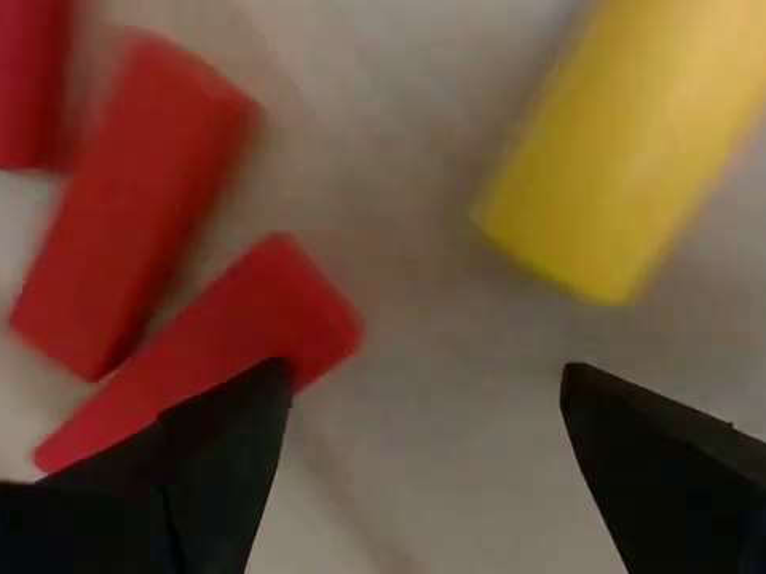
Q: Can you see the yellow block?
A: yes
